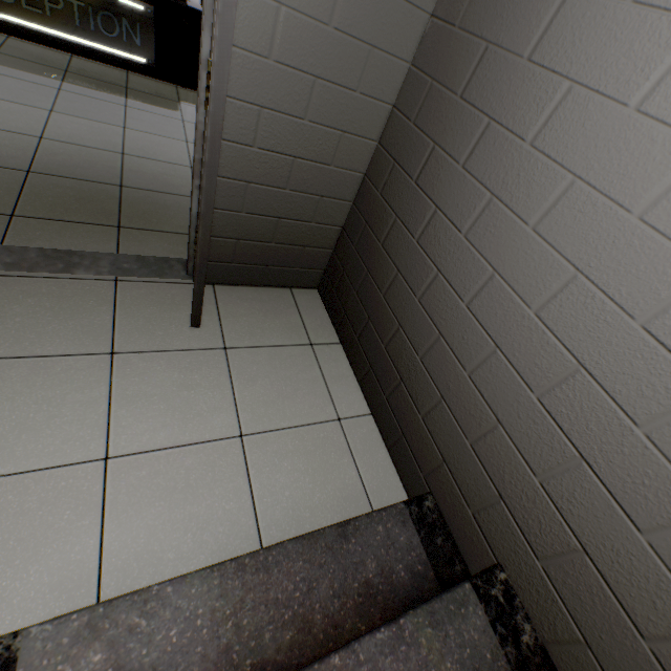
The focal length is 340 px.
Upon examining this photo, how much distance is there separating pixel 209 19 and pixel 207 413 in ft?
5.03

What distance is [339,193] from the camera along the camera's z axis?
73.4 inches

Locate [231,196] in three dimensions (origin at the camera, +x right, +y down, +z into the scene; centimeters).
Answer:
(-52, -69, 168)

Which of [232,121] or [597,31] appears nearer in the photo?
[597,31]

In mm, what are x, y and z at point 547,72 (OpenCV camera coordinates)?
(622, -769, 983)

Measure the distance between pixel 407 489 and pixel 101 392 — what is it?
1423 mm

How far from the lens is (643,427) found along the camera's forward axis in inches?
32.0

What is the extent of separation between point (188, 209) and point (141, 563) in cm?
222

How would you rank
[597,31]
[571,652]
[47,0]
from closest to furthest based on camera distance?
[597,31], [571,652], [47,0]

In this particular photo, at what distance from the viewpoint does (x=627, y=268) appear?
2.73 ft

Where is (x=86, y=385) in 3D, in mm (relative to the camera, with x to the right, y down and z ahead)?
(-1046, 209, 1409)

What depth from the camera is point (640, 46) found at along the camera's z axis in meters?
0.80

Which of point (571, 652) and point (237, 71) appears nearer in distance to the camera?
point (571, 652)

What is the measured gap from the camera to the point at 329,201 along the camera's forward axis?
74.2 inches

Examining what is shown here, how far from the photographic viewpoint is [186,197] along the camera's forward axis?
8.43 ft

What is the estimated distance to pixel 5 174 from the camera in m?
2.05

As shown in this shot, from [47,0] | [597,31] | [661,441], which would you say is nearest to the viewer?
[661,441]

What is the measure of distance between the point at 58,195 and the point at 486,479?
9.22ft

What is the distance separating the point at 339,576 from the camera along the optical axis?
1.12m

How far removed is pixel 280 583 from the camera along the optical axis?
41.4 inches

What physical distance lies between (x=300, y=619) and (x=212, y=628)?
25 centimetres

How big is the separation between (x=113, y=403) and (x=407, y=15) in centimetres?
199

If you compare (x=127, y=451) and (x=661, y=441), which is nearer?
(x=661, y=441)
